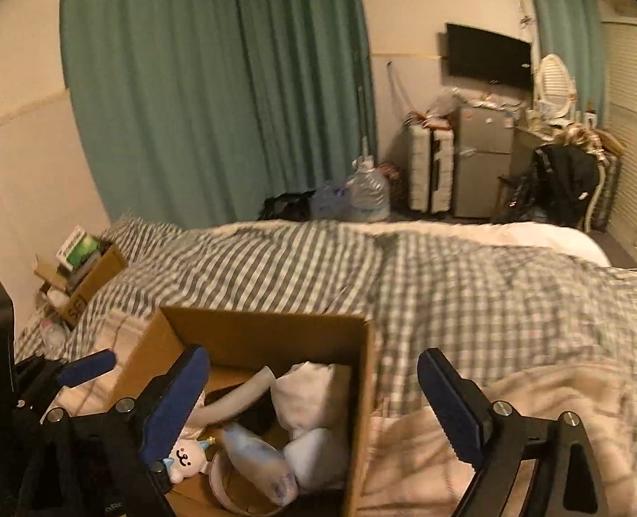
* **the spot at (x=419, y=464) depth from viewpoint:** 17.7 centimeters
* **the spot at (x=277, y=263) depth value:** 41.4 centimeters
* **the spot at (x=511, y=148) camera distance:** 155.0 centimeters
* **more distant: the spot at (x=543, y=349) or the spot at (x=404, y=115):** The spot at (x=404, y=115)
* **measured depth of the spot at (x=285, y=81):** 183.1 centimeters
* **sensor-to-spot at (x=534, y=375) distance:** 18.4 centimeters
